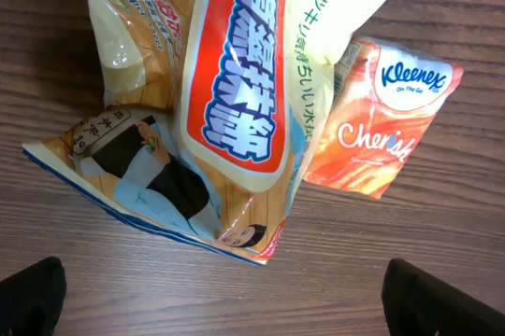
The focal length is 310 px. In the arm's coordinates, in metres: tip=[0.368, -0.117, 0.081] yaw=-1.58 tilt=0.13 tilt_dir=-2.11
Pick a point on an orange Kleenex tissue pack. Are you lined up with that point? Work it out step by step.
Orange Kleenex tissue pack: at (383, 121)
Where the gripper would land: (208, 217)
Offset right in the picture ~ 0.084 m
Offset up in the picture ~ 0.027 m
Picture right, in the arm's axes = (cos(yaw), sin(yaw)) = (cos(-1.58), sin(-1.58)) = (-0.009, -1.000)
Picture up, in the arm's axes = (-sin(yaw), cos(yaw)) = (1.000, -0.009)
Move = offset right * picture right + offset up * picture up = 0.084 * (-0.009, -1.000) + 0.027 * (1.000, -0.009) = (0.026, -0.084) m
Target = tip + move = (0.368, -0.117) + (0.026, -0.084) = (0.394, -0.201) m
Length of the move = sqrt(0.026**2 + (-0.084)**2) = 0.088 m
Lined up (within 0.02 m)? 0.088 >= 0.02, so no
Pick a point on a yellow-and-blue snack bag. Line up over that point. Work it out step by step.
Yellow-and-blue snack bag: at (237, 121)
Where the gripper would land: (208, 217)
Offset right in the picture ~ 0.010 m
Offset up in the picture ~ 0.040 m
Picture right, in the arm's axes = (cos(yaw), sin(yaw)) = (cos(-1.58), sin(-1.58)) = (-0.009, -1.000)
Picture up, in the arm's axes = (-sin(yaw), cos(yaw)) = (1.000, -0.009)
Move = offset right * picture right + offset up * picture up = 0.010 * (-0.009, -1.000) + 0.040 * (1.000, -0.009) = (0.040, -0.010) m
Target = tip + move = (0.368, -0.117) + (0.040, -0.010) = (0.408, -0.127) m
Length of the move = sqrt(0.040**2 + (-0.010)**2) = 0.041 m
Lined up to begin with (within 0.02 m)? 0.041 >= 0.02, so no
